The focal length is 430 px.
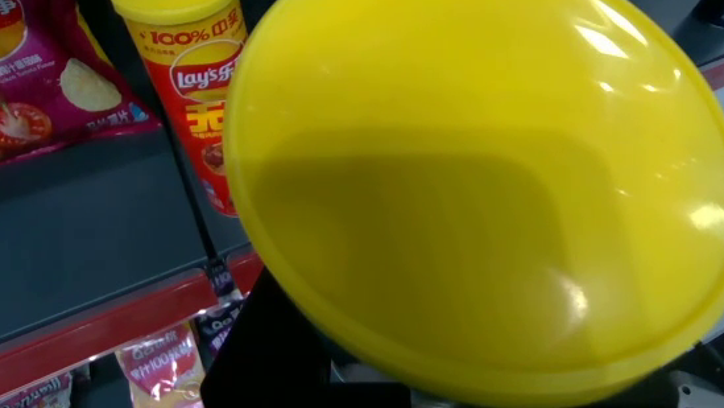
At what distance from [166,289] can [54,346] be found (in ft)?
0.294

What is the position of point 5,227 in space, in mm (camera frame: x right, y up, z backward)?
(-307, -20, -380)

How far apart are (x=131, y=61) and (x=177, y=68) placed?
0.294 m

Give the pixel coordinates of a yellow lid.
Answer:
(487, 180)

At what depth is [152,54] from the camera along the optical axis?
0.809 ft

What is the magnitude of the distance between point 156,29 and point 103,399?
2.137 feet

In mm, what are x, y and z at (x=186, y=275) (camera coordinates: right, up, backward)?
(-145, -59, -363)

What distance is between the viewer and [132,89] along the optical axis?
0.478 metres

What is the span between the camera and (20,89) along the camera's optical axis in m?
0.373

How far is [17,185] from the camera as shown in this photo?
40.3 cm

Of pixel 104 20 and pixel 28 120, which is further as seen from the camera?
pixel 104 20

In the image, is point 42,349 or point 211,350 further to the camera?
point 211,350

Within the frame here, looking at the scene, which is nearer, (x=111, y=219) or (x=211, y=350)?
(x=111, y=219)

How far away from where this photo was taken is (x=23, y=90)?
374 mm

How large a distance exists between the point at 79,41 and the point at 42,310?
248 mm

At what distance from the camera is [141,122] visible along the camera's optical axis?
441 millimetres

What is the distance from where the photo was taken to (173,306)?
14.47 inches

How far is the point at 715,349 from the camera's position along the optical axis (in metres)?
0.415
